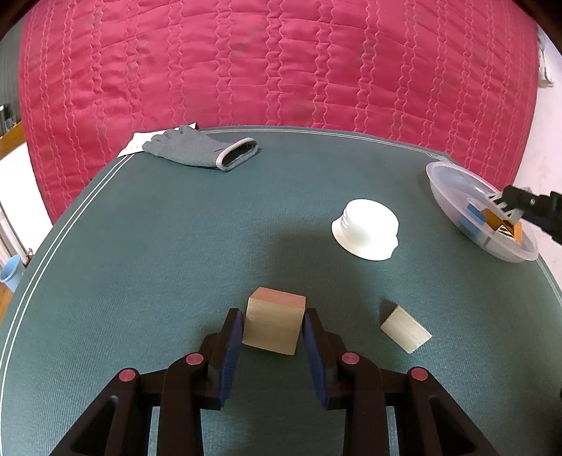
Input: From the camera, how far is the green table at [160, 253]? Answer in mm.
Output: 173 mm
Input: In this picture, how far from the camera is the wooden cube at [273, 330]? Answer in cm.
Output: 11.1 cm
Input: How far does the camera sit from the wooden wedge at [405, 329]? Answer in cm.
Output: 11.9 cm
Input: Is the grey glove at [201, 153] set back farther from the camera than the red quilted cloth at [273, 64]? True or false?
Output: False
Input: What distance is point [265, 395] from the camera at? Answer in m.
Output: 0.099 m
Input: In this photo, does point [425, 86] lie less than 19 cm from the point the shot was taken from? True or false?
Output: False
